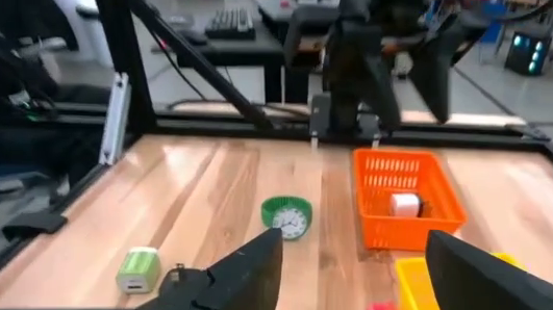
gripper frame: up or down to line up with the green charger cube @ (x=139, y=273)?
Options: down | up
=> down
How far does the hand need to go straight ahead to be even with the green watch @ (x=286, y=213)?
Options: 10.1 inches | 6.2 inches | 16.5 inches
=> 10.1 inches
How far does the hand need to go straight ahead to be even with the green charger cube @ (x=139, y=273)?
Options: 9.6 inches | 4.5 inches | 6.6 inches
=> 6.6 inches
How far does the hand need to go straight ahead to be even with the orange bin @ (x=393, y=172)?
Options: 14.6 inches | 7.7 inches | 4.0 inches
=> 14.6 inches
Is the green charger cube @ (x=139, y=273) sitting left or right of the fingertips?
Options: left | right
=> left
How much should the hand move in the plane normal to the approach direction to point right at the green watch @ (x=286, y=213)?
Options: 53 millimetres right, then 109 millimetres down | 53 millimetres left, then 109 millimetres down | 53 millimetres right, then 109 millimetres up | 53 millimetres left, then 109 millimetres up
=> 53 millimetres left, then 109 millimetres down
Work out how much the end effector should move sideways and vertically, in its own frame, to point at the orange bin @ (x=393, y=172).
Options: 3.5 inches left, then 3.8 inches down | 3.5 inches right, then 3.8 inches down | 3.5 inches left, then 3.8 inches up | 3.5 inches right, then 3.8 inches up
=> 3.5 inches right, then 3.8 inches down
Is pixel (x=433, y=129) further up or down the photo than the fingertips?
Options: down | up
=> up
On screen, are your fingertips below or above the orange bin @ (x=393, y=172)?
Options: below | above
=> below
